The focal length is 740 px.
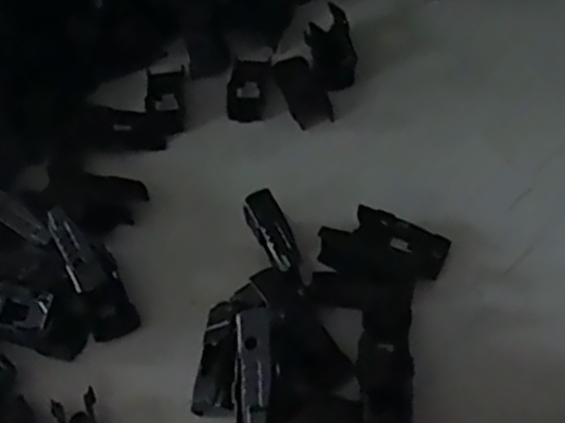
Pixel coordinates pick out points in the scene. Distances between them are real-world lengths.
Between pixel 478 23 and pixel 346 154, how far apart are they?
0.486 feet

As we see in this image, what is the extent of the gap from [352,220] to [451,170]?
6.9 centimetres

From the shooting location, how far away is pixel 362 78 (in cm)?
48.0

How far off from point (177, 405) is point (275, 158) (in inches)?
6.30

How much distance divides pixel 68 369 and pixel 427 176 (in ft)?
0.722

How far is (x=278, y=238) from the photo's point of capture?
38.1 cm

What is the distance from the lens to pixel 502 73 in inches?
18.16

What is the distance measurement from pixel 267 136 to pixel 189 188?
6.2cm

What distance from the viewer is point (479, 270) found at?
0.388 meters

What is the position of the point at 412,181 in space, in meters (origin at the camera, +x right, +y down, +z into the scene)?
(0.074, -0.017, 0.422)

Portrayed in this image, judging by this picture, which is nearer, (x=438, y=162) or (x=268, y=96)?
(x=438, y=162)

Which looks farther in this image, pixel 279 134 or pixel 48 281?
pixel 279 134

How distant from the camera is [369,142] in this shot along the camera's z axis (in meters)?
0.446

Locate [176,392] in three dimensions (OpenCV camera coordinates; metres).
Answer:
(-0.051, 0.087, 0.355)

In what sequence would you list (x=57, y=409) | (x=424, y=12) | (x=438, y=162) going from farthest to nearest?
(x=424, y=12), (x=438, y=162), (x=57, y=409)

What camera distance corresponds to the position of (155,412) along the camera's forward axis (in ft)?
1.143

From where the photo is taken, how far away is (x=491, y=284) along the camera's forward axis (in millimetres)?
382

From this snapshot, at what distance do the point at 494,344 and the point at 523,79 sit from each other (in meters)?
0.178

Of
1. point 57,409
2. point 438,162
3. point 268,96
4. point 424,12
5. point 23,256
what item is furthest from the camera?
point 424,12

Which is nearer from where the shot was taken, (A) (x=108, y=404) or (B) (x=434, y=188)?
(A) (x=108, y=404)

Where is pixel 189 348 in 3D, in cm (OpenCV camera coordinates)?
(-4.7, 6.9, 37.2)

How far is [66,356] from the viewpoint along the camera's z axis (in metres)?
0.366

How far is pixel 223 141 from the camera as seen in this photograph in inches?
17.73
